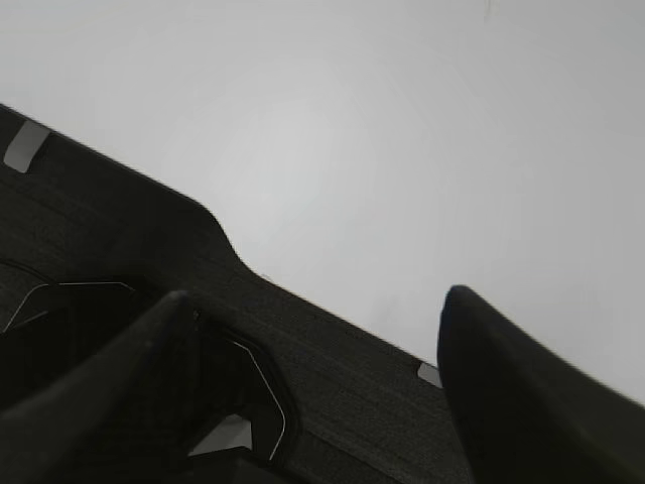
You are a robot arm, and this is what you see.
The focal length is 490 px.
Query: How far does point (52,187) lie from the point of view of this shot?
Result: About 0.993 meters.
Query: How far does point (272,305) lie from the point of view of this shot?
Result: About 0.950 meters.
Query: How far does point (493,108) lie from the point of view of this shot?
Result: About 0.320 meters.
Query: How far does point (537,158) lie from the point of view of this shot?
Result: About 0.311 meters.
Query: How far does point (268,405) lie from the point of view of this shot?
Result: About 0.775 meters.
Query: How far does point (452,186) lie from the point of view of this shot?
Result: About 0.307 meters.
